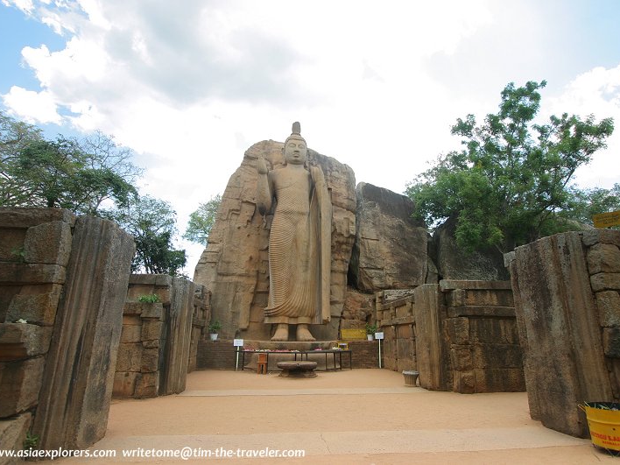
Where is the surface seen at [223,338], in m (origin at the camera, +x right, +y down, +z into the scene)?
(-2.88, 3.56, 13.31)

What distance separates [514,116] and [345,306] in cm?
1045

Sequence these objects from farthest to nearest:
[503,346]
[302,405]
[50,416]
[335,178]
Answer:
1. [335,178]
2. [503,346]
3. [302,405]
4. [50,416]

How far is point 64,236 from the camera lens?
3705 millimetres

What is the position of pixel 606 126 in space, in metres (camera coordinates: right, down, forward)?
(10.48, -3.74, 13.49)

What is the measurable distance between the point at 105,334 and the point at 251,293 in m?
10.2

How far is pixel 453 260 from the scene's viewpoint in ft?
54.7

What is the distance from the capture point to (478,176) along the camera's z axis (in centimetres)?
1457

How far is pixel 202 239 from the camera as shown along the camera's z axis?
28710 millimetres

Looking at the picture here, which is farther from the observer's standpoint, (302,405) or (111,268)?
(302,405)

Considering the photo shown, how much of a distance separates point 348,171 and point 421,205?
357 centimetres

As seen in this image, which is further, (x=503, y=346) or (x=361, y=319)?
(x=361, y=319)

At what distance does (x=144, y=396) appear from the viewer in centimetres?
675

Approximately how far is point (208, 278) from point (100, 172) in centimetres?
687

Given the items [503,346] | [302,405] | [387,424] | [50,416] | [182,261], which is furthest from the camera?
[182,261]

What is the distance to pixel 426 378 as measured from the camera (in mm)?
7558

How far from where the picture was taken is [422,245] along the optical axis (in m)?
16.5

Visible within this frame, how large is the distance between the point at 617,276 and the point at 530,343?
4.34 ft

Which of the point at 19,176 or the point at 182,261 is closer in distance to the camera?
the point at 19,176

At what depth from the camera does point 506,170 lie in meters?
15.0

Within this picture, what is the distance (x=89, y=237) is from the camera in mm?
3935

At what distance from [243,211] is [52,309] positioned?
454 inches

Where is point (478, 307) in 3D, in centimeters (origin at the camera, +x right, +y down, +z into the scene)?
(314, 140, 719)
